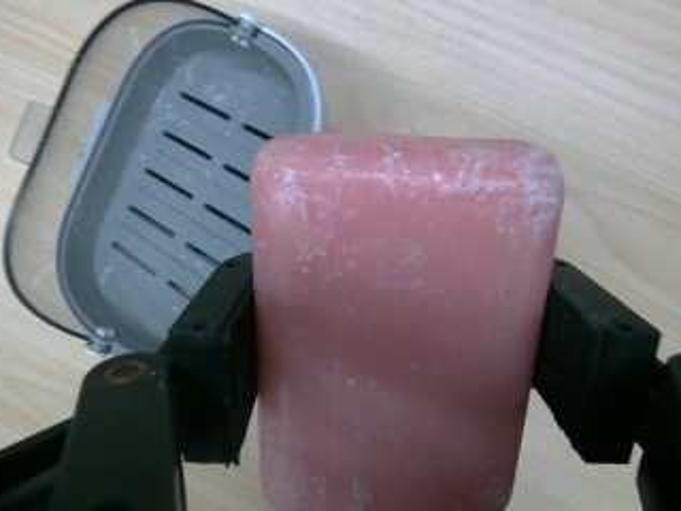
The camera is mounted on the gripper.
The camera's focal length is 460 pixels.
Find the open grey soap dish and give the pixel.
164,224
